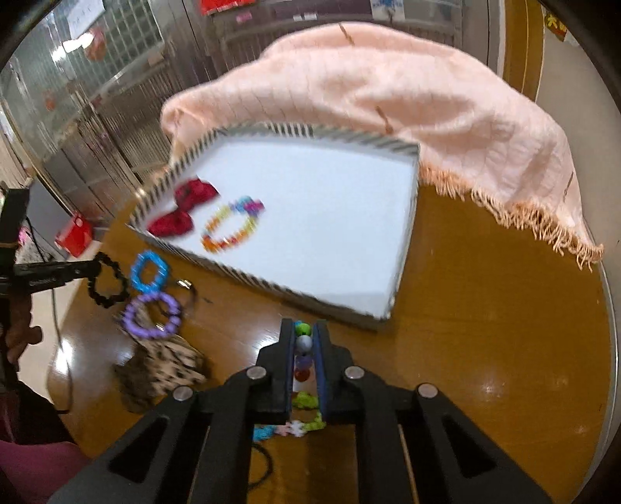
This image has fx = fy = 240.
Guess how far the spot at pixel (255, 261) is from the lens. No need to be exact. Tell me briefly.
Roughly 23 cm.
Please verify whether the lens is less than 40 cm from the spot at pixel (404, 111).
Yep.
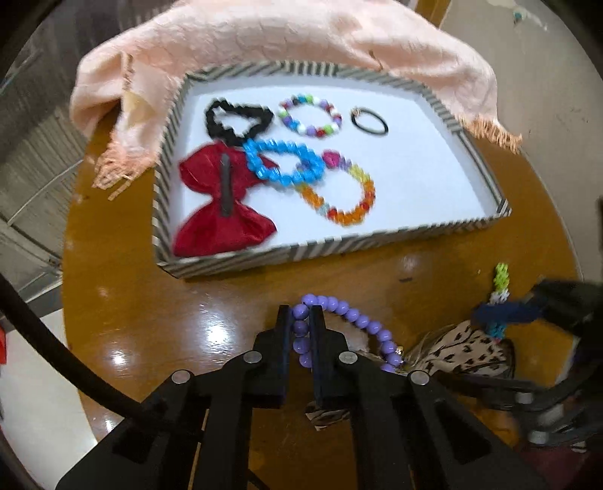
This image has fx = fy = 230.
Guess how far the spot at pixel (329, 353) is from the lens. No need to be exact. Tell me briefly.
Roughly 8 cm.
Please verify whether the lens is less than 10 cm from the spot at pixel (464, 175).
Nope.
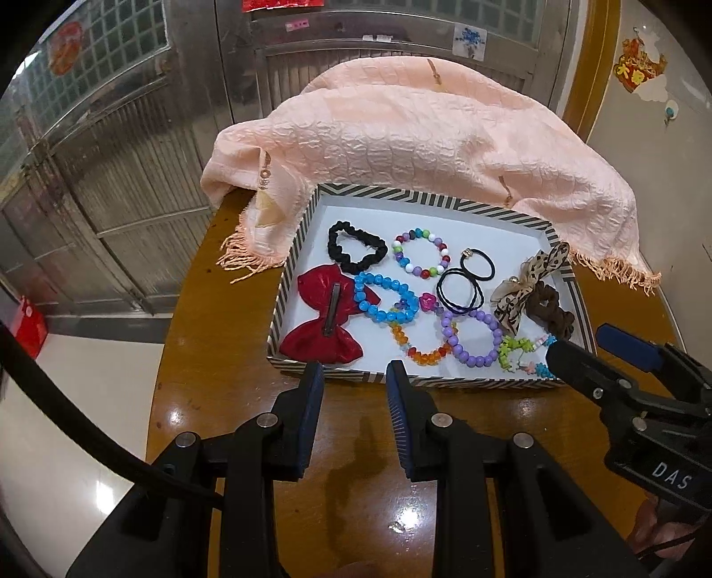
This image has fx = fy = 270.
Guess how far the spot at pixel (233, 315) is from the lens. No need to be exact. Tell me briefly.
Roughly 26 cm.
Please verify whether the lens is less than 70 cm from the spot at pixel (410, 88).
Yep.
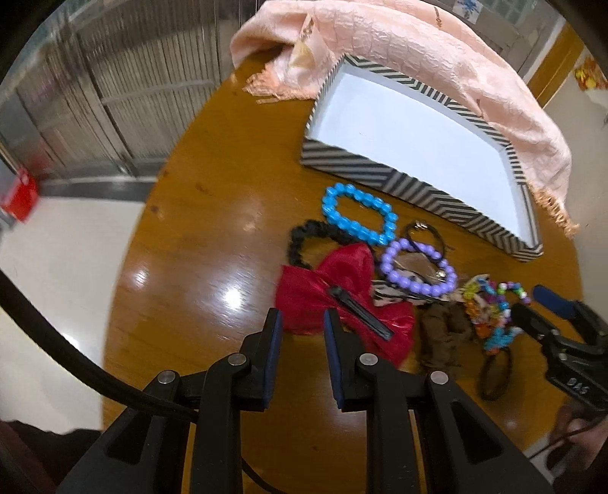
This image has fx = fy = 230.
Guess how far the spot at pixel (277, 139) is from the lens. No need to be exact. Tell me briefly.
Roughly 22 cm.
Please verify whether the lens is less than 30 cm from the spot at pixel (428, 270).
Yep.
